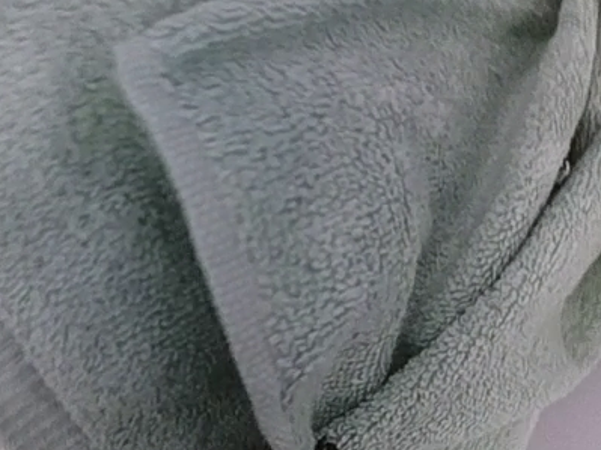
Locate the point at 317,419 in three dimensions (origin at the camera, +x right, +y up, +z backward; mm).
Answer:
(3, -37, -94)

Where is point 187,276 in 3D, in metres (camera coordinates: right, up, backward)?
(-0.020, -0.009, -0.087)

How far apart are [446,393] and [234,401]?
43mm

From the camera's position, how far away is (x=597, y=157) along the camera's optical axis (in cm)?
11.2

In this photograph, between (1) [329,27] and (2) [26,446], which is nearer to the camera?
(2) [26,446]

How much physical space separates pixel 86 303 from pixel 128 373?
1.4cm

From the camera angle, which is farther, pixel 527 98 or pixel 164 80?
pixel 527 98

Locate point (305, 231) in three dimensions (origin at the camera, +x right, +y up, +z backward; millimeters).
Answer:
(1, -1, -94)

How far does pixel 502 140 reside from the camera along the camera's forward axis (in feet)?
0.374

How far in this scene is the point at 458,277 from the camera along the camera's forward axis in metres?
0.108

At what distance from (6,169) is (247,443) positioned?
66 mm

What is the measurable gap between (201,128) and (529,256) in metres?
0.075

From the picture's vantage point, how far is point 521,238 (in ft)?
0.360

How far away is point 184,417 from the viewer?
0.288ft

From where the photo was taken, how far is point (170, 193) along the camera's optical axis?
8.5cm

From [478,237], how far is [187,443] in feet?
0.242

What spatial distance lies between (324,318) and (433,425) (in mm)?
33

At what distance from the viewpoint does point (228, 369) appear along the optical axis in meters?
0.092

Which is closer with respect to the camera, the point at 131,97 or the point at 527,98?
the point at 131,97

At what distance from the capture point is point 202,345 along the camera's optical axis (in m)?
0.089

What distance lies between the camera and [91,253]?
0.079m
